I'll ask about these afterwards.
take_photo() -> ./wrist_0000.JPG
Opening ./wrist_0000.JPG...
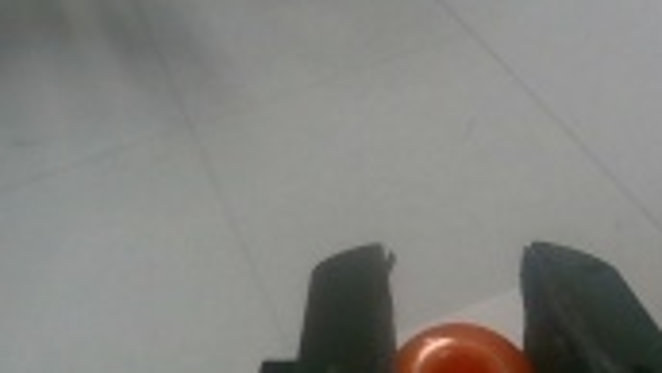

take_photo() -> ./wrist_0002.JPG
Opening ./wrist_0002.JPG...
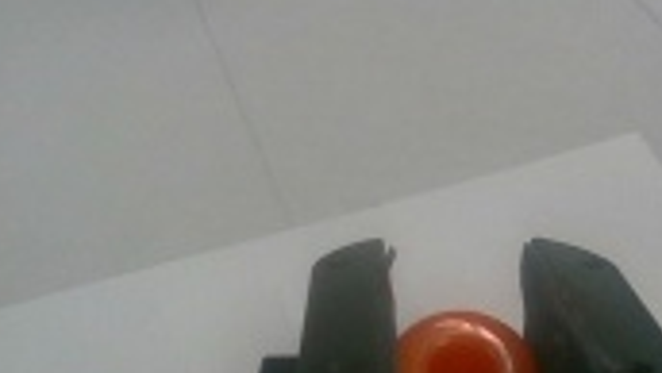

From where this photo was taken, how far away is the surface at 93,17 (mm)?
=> It's 197 millimeters away.
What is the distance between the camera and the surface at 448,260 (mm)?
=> 144 millimeters from the camera.
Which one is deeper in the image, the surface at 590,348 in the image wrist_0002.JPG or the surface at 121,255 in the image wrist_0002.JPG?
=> I think the surface at 121,255 in the image wrist_0002.JPG.
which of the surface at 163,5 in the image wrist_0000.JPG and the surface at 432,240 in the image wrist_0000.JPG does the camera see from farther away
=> The surface at 163,5 in the image wrist_0000.JPG is the more distant one.
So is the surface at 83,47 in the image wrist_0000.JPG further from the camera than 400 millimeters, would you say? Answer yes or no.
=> no
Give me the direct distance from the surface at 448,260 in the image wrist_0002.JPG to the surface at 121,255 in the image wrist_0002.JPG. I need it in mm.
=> approx 58 millimeters
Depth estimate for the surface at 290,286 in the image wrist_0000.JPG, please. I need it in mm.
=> I'd say 200 millimeters.
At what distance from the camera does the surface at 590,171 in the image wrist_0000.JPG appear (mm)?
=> The surface at 590,171 in the image wrist_0000.JPG sits about 214 millimeters away.
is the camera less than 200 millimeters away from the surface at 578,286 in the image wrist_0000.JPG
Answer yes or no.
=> yes
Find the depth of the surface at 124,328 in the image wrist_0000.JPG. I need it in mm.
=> It's roughly 199 millimeters from the lens.
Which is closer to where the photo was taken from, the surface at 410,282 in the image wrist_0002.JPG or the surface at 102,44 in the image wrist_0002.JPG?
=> The closer one is the surface at 410,282 in the image wrist_0002.JPG.
